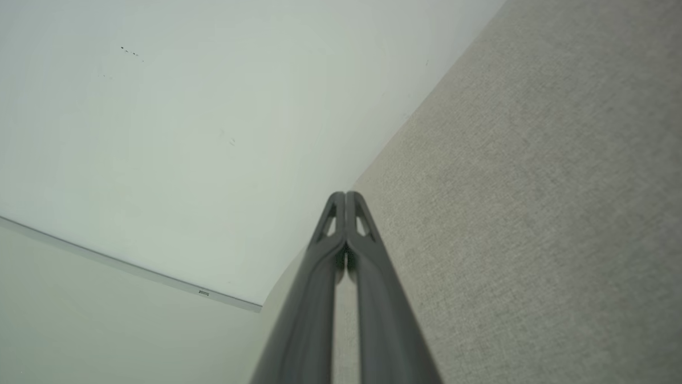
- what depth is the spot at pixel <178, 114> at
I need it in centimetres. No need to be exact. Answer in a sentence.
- The spot at pixel <178, 114> lies at roughly 62 cm from the camera.
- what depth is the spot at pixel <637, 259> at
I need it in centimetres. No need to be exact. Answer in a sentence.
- The spot at pixel <637, 259> lies at roughly 12 cm from the camera.
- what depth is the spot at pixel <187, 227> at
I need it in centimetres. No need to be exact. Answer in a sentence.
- The spot at pixel <187, 227> lies at roughly 85 cm from the camera.
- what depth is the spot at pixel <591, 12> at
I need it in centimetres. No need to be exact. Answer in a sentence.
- The spot at pixel <591, 12> lies at roughly 20 cm from the camera.
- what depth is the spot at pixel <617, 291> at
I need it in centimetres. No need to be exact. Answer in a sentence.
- The spot at pixel <617, 291> lies at roughly 12 cm from the camera.
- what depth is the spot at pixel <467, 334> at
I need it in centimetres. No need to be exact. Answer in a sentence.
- The spot at pixel <467, 334> lies at roughly 18 cm from the camera.
